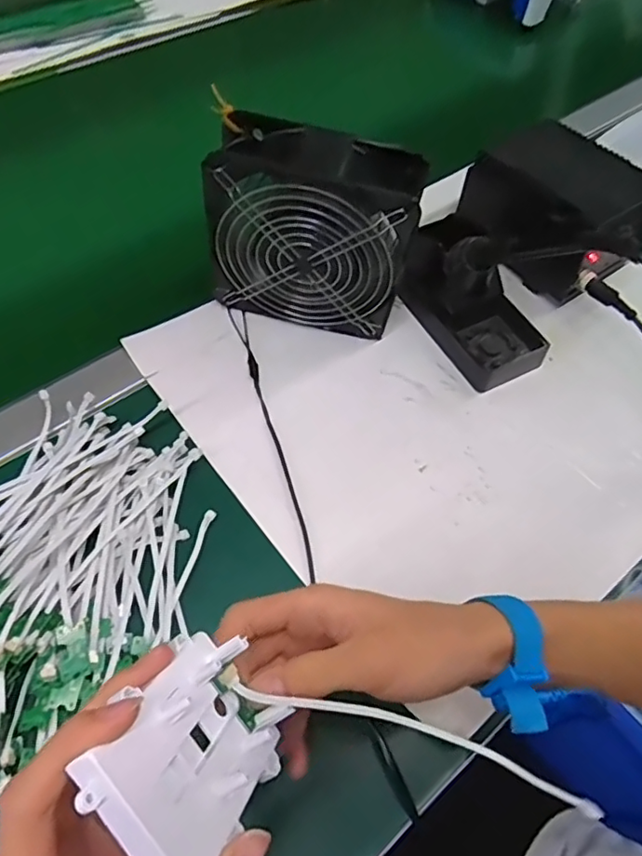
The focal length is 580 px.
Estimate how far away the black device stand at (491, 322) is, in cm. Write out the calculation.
Endpoints: (419, 228), (518, 377)
Actual size: about 15.4 cm
Size in pixels = sqrt((518 - 419)^2 + (377 - 228)^2) = 179 px
Depth = focal length * actual size / size in pixels = 580 * 15.4 / 179 = 49.9 cm
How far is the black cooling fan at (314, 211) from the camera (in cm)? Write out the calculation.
Endpoints: (202, 163), (420, 218)
Actual size: about 17.8 cm
Size in pixels = sqrt((420 - 202)^2 + (218 - 163)^2) = 225 px
Depth = focal length * actual size / size in pixels = 580 * 17.8 / 225 = 45.9 cm
